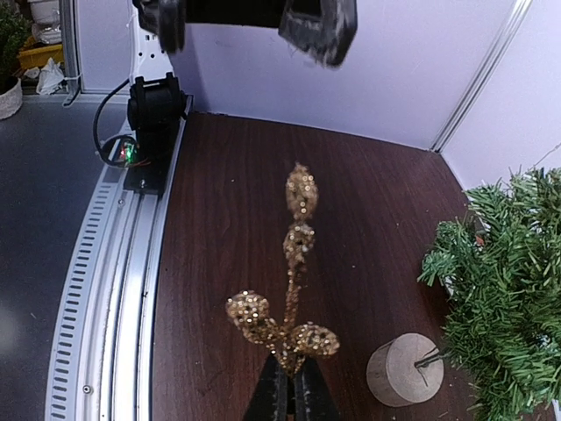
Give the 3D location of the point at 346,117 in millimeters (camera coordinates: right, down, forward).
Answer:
(160, -237, 737)

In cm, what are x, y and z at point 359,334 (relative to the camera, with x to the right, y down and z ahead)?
(10.4, 17.4, 37.8)

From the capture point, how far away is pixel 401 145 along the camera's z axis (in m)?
0.75

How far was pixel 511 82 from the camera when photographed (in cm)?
55.8

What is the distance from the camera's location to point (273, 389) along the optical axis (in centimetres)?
6.9

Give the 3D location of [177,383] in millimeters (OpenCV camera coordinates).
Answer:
(-121, 197, 280)

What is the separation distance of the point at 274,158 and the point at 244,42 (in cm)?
26.3

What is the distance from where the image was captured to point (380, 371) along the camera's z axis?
0.31 meters

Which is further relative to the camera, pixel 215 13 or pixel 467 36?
pixel 467 36

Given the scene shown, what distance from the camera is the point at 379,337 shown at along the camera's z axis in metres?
0.38

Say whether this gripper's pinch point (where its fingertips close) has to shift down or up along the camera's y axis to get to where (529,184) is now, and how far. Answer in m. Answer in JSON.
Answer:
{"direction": "up", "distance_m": 0.072}

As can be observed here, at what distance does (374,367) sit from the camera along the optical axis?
328 mm

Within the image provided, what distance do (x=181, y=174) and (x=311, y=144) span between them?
0.29 metres

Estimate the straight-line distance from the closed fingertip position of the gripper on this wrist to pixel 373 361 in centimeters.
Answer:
30.9

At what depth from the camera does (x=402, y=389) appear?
287mm

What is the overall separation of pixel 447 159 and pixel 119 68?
91.4 centimetres

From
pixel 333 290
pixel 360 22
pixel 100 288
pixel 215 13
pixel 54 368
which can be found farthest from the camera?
pixel 360 22

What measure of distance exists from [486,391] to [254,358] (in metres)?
0.26

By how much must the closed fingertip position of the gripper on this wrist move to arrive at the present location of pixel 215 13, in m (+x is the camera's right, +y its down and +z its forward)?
(-0.033, -0.143, 0.020)

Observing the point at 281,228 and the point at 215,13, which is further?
the point at 281,228

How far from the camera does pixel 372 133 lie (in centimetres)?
78.5

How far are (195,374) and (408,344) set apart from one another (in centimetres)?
26.4

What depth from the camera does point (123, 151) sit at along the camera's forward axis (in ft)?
1.57

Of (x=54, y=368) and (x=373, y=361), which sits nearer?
(x=54, y=368)

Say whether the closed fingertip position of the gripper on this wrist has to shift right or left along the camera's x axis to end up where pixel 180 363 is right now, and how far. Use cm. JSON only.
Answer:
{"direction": "left", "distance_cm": 12.2}

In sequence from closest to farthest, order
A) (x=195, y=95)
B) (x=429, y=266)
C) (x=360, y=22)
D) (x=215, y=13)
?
1. (x=215, y=13)
2. (x=429, y=266)
3. (x=360, y=22)
4. (x=195, y=95)

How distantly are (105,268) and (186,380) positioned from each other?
0.18 metres
